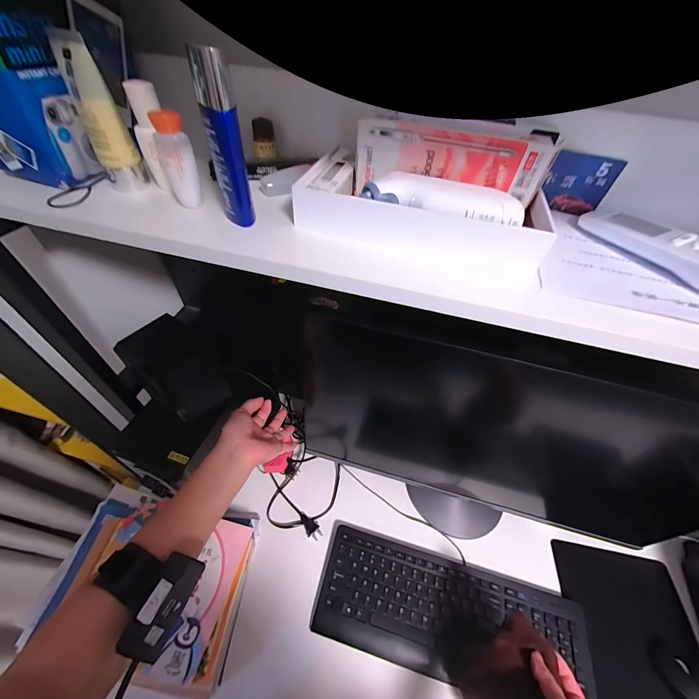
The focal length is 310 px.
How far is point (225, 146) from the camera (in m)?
0.21
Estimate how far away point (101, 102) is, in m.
0.24
